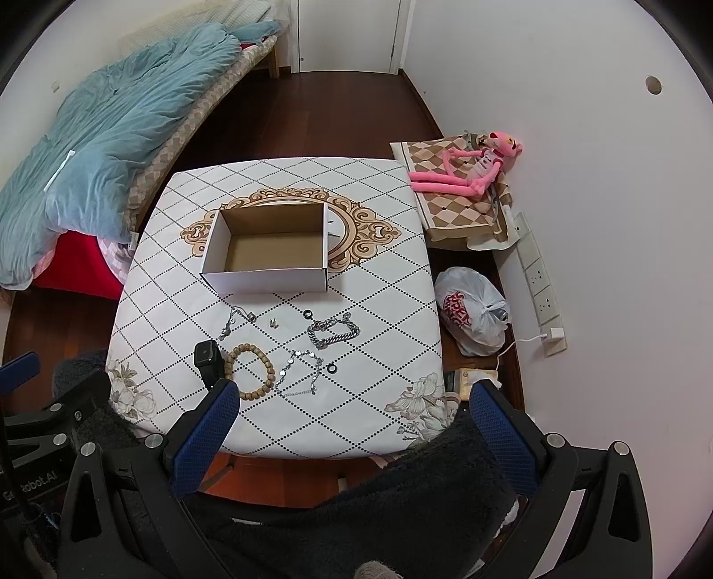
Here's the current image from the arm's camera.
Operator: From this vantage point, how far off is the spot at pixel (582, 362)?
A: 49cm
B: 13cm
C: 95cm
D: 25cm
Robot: A
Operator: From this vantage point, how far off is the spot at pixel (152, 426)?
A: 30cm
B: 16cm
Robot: A
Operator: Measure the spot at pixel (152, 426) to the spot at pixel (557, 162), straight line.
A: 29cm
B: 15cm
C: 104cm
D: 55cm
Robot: C
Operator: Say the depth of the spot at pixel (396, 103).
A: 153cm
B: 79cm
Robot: A
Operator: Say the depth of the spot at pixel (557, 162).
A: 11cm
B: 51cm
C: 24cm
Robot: B
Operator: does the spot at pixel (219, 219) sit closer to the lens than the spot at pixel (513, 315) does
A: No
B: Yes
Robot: B
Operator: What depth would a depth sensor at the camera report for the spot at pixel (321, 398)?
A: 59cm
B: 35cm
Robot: B
